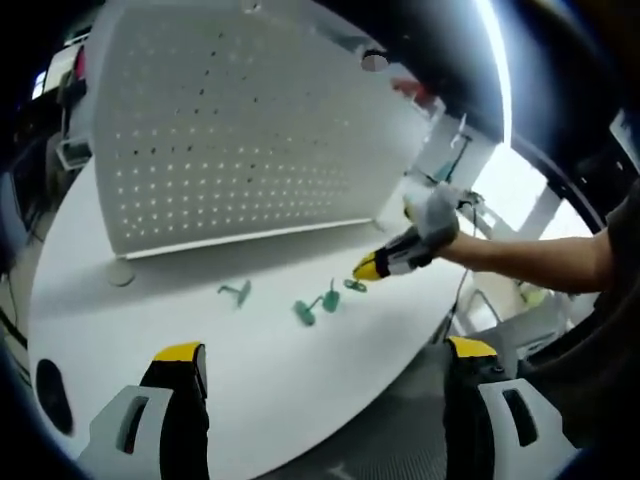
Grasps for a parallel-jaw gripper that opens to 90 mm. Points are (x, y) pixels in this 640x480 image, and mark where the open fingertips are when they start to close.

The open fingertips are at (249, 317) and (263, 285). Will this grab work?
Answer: No

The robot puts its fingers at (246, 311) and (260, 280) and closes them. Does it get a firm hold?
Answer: No

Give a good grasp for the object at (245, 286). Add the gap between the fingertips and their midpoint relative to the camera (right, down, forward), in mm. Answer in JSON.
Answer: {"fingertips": [[233, 309], [251, 279]], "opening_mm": 65, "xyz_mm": [-121, 75, 301]}

